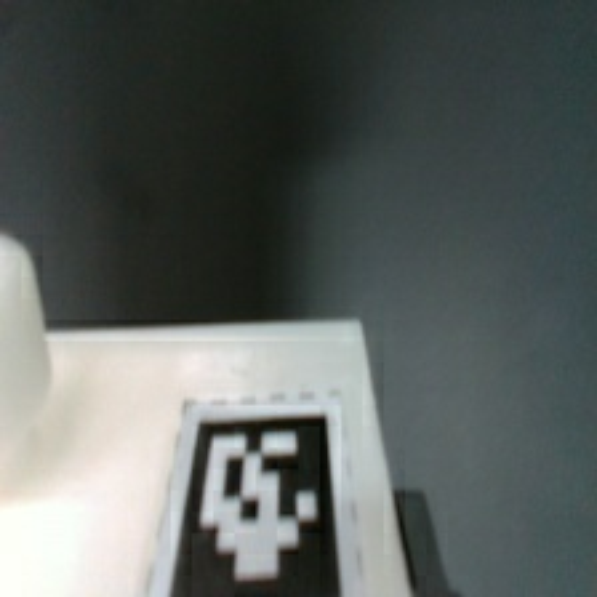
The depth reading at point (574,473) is fourteen centimetres.
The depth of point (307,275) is thirteen centimetres.
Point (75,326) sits thirteen centimetres from the camera.
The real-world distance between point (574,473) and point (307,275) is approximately ten centimetres.
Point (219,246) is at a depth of twelve centimetres.
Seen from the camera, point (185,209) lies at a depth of twelve centimetres.
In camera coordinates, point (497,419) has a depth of fourteen centimetres.
